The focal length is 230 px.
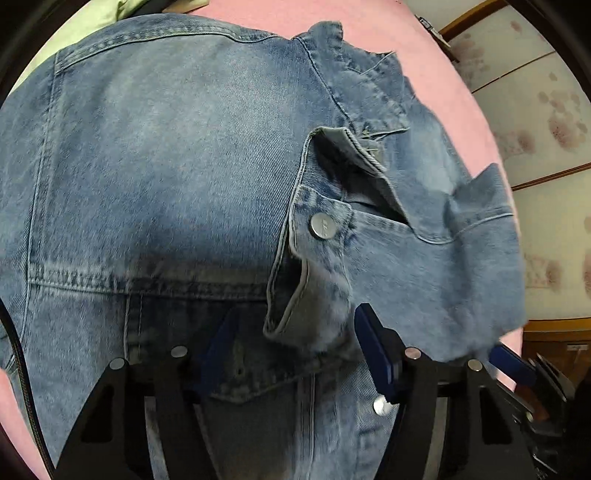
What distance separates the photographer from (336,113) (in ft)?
0.45

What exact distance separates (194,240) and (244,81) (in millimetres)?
104

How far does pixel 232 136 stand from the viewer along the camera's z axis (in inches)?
4.09

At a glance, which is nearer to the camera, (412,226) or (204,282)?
(204,282)

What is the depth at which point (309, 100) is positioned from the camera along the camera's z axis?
130 millimetres

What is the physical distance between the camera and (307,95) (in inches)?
5.13

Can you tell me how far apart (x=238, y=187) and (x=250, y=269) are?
0.129 feet

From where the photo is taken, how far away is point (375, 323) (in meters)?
0.09

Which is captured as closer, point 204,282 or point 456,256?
point 204,282

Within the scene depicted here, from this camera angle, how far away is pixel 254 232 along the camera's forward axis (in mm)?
106

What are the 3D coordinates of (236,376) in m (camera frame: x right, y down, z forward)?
(-0.028, 0.062, 0.098)

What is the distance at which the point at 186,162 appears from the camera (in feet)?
0.30

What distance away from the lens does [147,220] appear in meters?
0.08

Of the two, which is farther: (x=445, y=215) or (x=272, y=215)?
(x=445, y=215)

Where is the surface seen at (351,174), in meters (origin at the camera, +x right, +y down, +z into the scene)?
(0.036, -0.048, 0.134)

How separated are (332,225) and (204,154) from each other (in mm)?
76

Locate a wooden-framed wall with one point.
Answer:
(535, 110)

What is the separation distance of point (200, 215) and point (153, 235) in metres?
0.02
